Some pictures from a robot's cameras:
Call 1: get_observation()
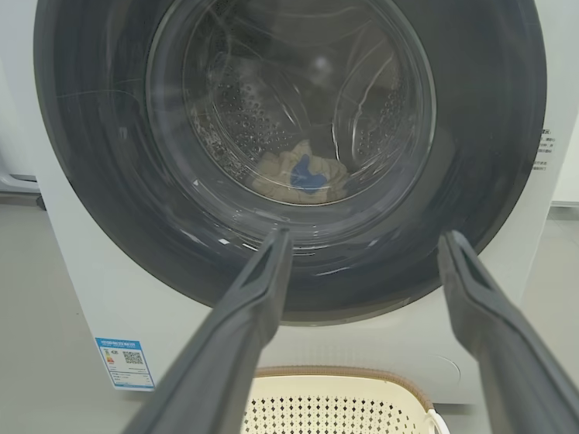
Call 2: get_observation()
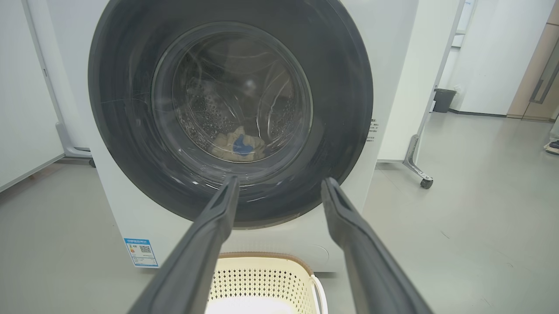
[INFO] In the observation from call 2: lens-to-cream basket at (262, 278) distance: 21 inches
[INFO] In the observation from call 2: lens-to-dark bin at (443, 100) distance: 120 inches
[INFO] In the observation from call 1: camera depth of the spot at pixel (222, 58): 17 inches
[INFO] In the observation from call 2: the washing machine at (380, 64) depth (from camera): 14 inches
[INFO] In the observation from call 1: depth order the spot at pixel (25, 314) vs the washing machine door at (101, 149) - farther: the spot at pixel (25, 314)
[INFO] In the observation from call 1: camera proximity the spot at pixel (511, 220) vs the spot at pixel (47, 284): the spot at pixel (511, 220)
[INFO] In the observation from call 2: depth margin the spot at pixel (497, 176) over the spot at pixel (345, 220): 46 inches
